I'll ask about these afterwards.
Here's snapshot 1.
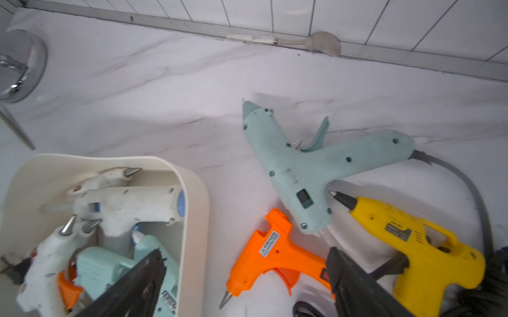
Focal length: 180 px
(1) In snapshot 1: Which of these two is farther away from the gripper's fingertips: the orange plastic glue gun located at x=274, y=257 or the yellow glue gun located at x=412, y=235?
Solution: yellow glue gun
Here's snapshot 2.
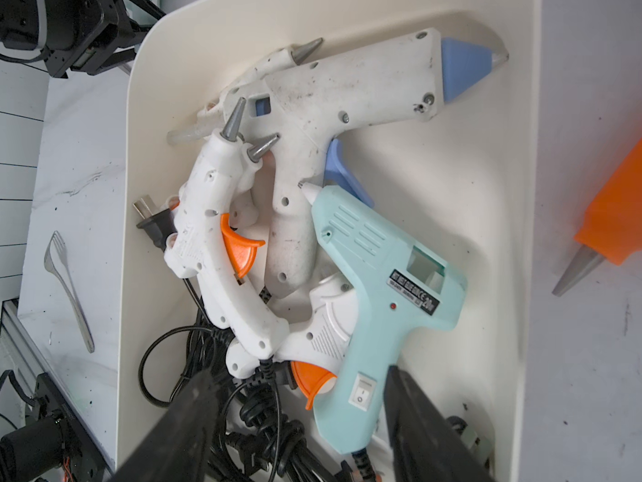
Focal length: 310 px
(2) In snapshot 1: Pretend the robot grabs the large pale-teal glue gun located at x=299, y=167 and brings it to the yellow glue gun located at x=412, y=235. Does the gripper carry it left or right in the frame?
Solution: right
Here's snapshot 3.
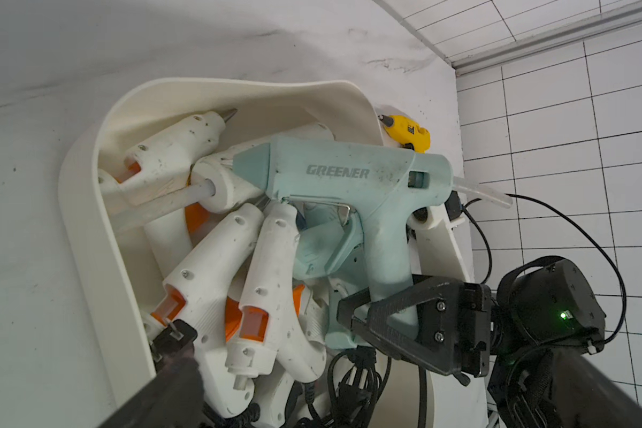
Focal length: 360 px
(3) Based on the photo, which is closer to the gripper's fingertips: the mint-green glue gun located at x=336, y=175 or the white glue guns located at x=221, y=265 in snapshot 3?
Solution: mint-green glue gun
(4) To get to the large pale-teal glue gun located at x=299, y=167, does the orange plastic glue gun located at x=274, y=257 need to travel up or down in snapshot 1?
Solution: up
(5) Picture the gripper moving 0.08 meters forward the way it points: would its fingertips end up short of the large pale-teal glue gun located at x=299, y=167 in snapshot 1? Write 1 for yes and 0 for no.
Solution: 1
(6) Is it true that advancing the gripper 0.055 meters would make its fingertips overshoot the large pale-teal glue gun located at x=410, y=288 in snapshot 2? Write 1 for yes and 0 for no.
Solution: 0
